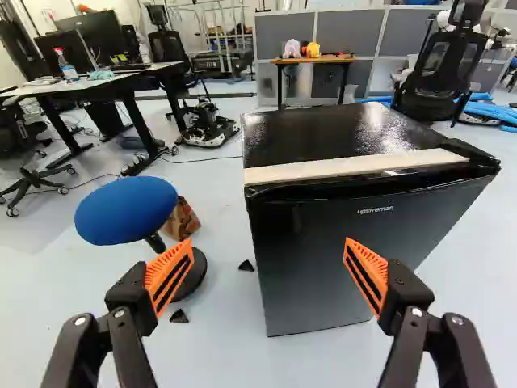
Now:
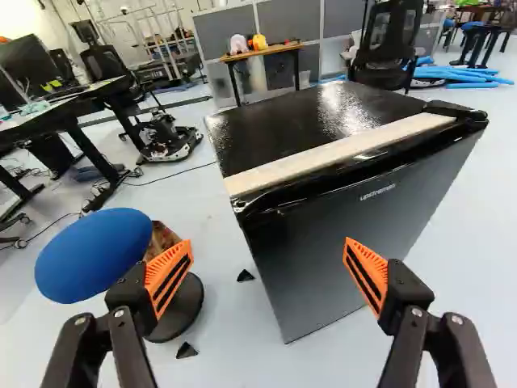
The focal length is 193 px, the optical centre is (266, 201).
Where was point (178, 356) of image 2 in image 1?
[171, 320]
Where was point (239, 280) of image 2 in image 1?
[240, 268]
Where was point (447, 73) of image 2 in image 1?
[502, 114]
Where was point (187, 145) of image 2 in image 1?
[222, 135]
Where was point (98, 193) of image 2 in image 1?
[137, 162]
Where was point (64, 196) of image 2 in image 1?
[108, 157]
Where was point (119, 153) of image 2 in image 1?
[162, 130]
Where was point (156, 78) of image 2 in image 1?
[209, 68]
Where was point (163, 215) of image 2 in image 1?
[187, 193]
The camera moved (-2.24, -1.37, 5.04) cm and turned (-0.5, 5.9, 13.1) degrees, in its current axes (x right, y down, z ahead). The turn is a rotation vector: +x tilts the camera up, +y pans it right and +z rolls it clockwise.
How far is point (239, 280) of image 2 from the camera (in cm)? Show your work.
In image 1: (240, 268)
Lens distortion: small
Without the rotation = (240, 268) rotated by (0.5, -5.9, -13.1) degrees = (236, 274)
Shift in y = 274 - 280 = -6 px, too small to triangulate
Depth ~ 97.5 cm
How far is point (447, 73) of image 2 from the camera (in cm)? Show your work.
In image 1: (502, 114)
Lens distortion: too large to triangulate
Depth ~ 241.3 cm
